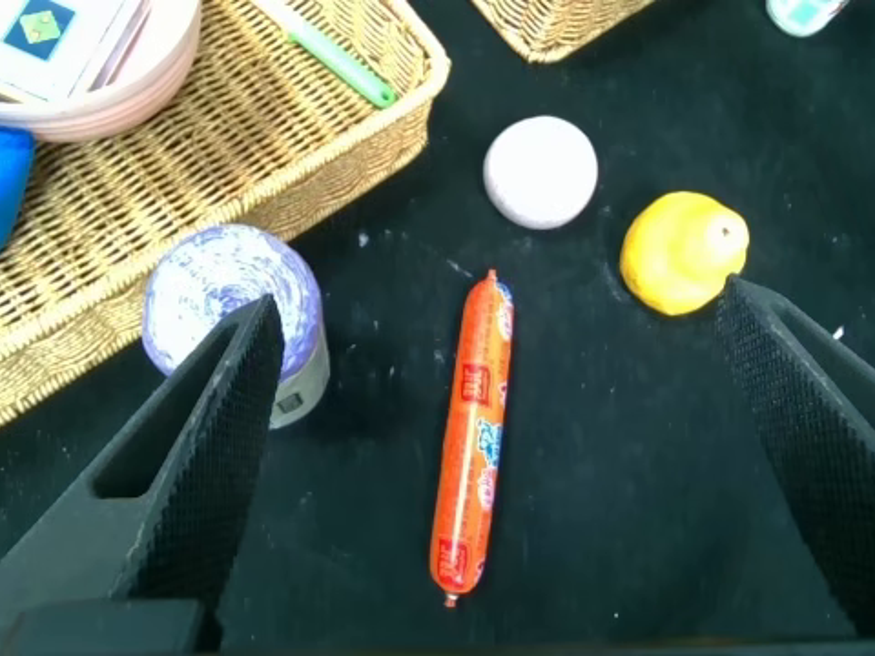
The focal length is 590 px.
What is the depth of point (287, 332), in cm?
20.9
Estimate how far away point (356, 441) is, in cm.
31.6
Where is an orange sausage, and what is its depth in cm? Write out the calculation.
Location: (476, 438)
Edge pixels: (452, 607), (494, 269)
Apparent span = sqrt((494 - 452)**2 + (607 - 269)**2) = 341 px
Actual span ~ 18.0 cm
Depth = focal length * actual span / apparent span = 590 * 18.0 / 341 = 31.1 cm
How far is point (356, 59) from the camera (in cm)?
36.6
